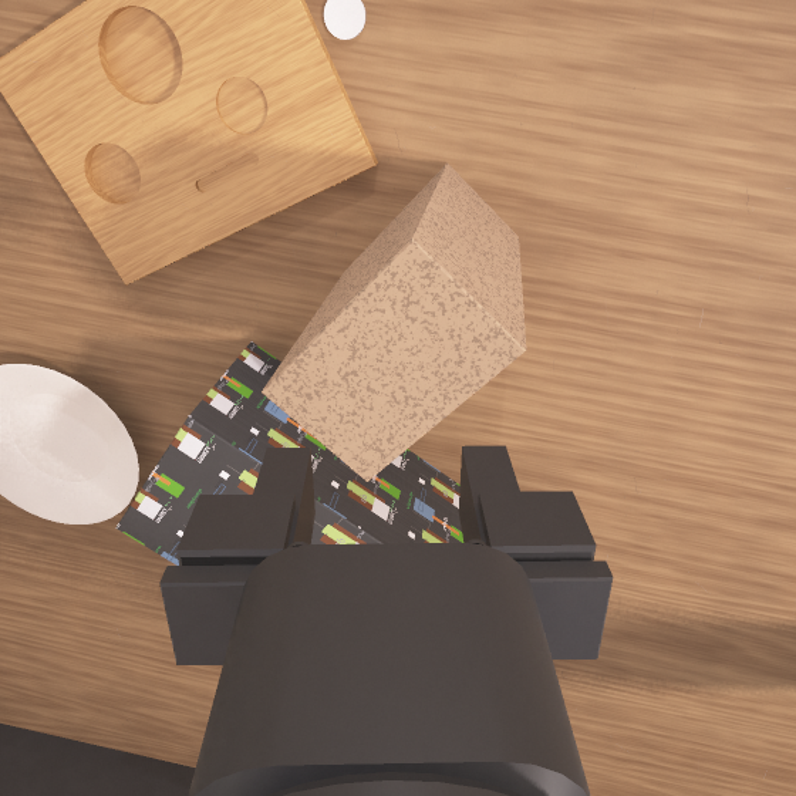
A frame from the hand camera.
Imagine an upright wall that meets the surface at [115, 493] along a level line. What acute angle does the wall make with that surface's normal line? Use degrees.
26 deg.

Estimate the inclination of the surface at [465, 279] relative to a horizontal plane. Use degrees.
89 deg.

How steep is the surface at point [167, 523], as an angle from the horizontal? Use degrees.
0 deg.

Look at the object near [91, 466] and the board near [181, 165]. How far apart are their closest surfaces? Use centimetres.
8.4 cm.

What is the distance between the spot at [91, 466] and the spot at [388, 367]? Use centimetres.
36.3 cm.

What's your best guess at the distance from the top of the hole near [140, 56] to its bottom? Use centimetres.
0.8 cm.

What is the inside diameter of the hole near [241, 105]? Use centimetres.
3.0 cm.

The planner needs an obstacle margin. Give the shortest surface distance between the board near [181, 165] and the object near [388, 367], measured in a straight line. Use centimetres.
2.9 cm.

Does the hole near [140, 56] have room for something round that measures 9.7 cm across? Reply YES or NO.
NO.

